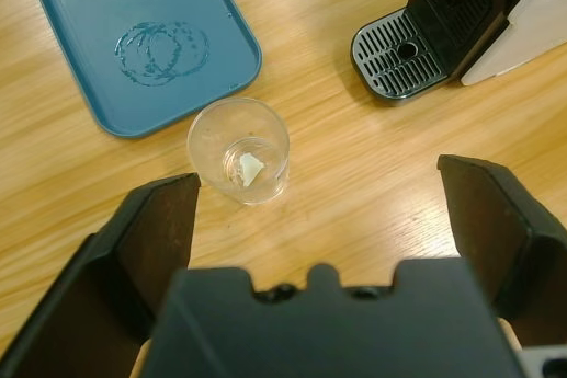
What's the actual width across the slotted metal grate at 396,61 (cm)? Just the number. 7.3
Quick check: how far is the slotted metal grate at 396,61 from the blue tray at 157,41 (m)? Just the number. 0.240
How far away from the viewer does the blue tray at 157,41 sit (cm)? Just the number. 32.8
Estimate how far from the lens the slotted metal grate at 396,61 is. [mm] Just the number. 316
